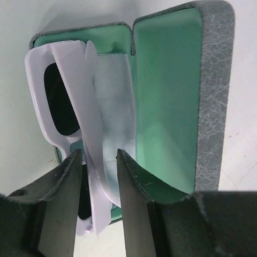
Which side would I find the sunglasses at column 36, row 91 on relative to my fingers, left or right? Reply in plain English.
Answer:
left
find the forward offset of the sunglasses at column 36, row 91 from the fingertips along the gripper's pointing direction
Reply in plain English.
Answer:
About 1.2 cm, forward only.
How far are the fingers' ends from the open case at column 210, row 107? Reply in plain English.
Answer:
8.2 cm, roughly.
